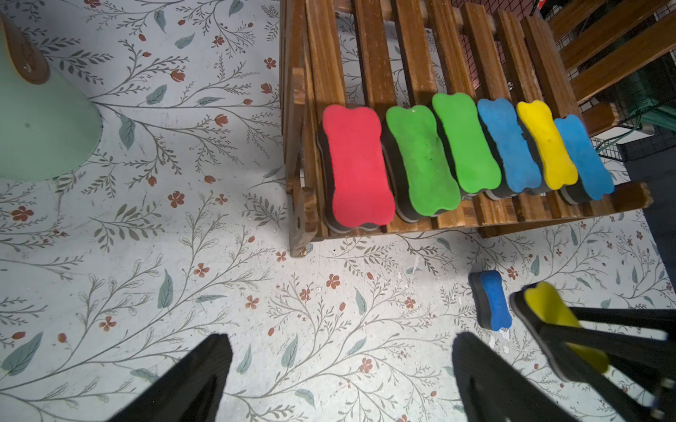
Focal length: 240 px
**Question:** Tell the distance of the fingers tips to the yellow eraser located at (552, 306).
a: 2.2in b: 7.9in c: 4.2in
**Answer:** b

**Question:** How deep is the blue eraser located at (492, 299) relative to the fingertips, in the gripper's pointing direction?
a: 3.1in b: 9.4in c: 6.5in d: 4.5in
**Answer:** c

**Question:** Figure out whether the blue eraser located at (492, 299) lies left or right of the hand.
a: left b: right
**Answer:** b

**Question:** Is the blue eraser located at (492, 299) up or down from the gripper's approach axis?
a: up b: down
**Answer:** b

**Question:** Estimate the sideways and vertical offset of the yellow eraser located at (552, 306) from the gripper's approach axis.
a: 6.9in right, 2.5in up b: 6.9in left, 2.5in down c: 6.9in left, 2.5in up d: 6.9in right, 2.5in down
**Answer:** d

